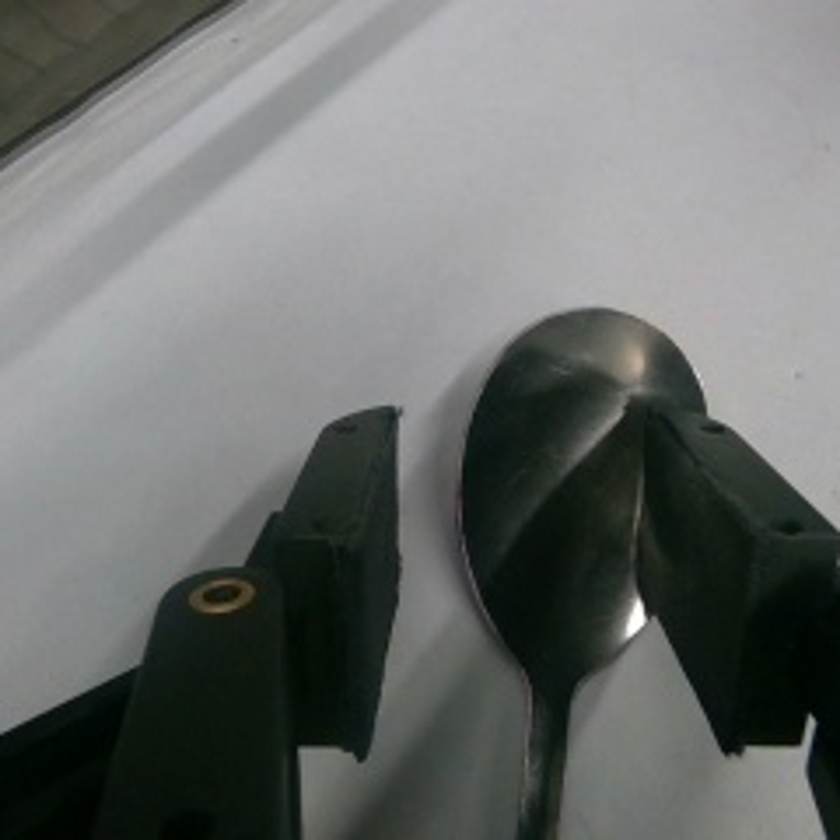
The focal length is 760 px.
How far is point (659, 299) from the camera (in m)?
0.14
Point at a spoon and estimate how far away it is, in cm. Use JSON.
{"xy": [593, 365], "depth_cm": 10.5}
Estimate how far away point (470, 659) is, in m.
0.10
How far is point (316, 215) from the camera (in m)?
0.14
